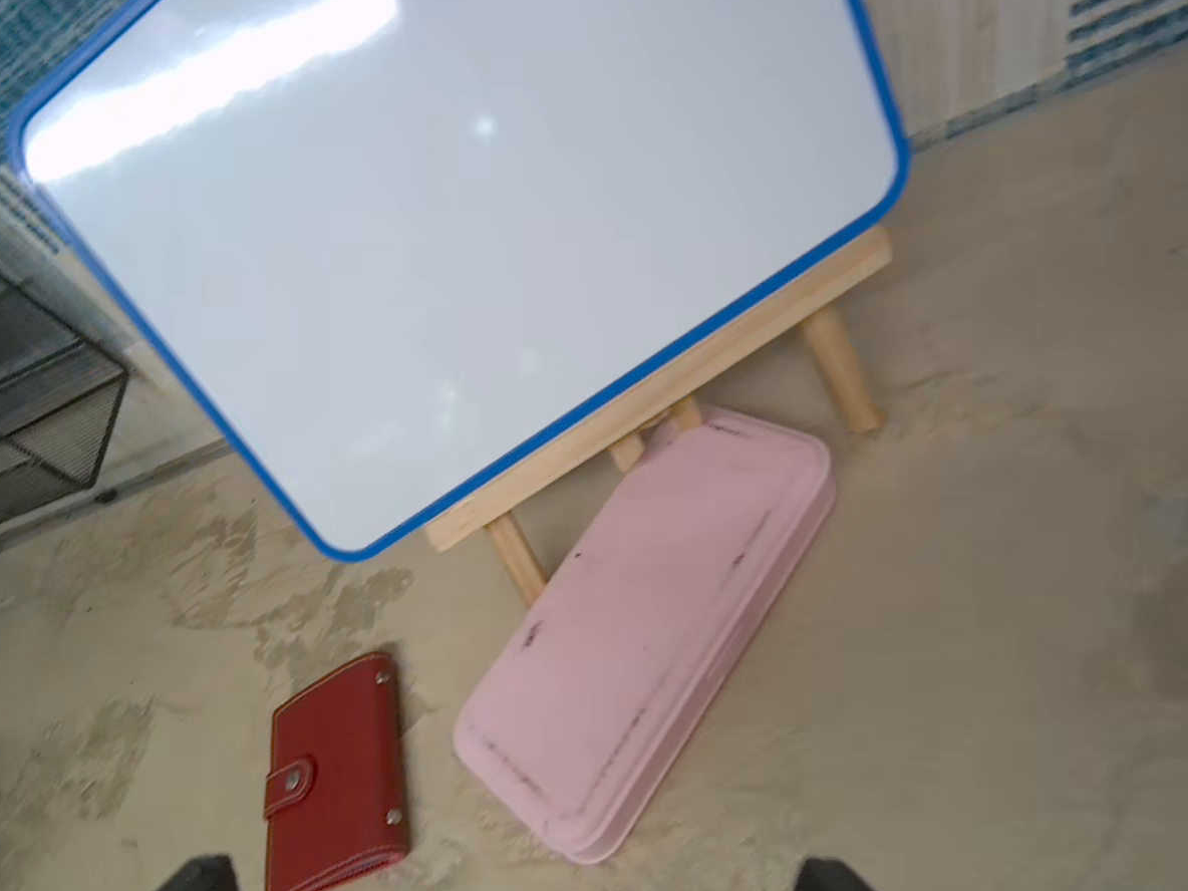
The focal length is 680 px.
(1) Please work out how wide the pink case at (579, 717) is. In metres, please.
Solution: 0.089 m, roughly.
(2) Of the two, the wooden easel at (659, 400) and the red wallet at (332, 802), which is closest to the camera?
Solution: The wooden easel is nearer.
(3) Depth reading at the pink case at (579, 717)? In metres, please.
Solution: Around 0.289 m.
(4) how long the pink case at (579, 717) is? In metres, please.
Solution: About 0.199 m, I think.
